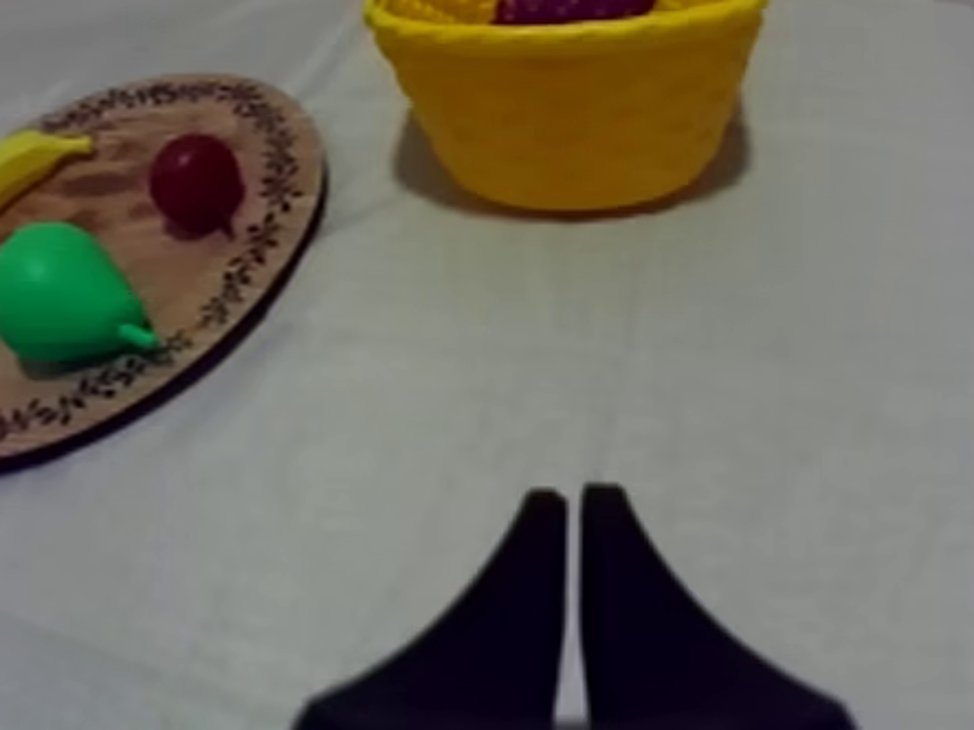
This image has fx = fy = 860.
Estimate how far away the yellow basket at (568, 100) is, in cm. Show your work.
Physical size ≈ 15.7 cm
Opposite edges: (385, 58), (748, 58)
Apparent size = 748 - 385 = 363 px
Distance = focal length * physical size / apparent size = 860 * 15.7 / 363 = 37.2 cm
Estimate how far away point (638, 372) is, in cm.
33.8
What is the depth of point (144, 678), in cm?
24.2
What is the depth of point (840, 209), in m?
0.405
